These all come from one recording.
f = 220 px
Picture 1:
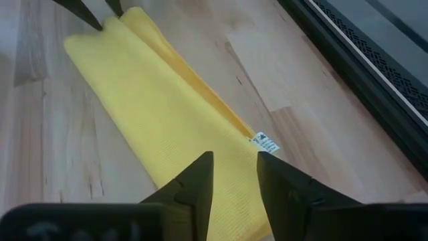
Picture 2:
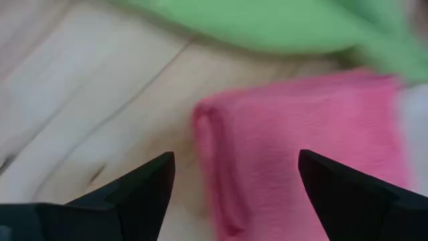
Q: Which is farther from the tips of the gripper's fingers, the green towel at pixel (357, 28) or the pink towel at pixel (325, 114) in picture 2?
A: green towel
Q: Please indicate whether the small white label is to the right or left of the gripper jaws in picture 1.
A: right
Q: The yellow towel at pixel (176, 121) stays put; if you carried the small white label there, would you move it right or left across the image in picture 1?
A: left
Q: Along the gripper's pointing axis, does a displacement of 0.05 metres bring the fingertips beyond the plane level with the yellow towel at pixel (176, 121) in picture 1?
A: No
